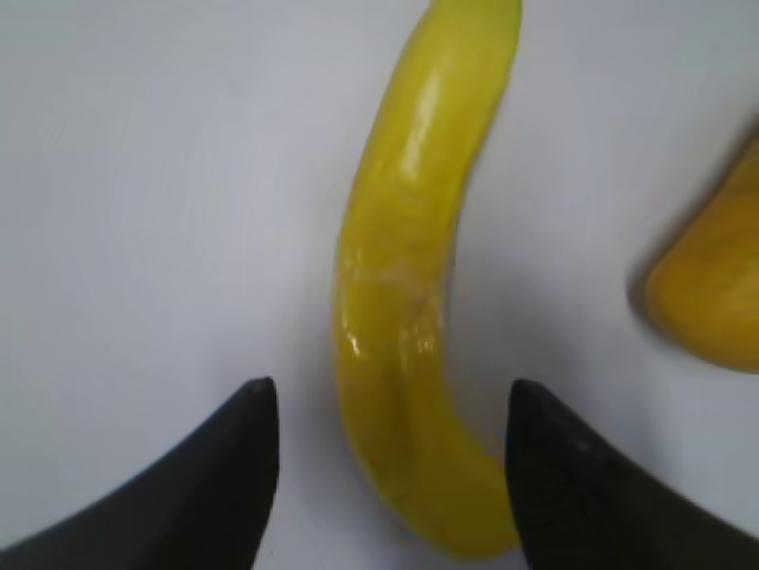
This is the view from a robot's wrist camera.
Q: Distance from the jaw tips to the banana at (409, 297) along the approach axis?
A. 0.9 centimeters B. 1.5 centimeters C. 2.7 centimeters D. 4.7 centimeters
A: D.
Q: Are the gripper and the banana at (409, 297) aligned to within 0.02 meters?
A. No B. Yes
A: B.
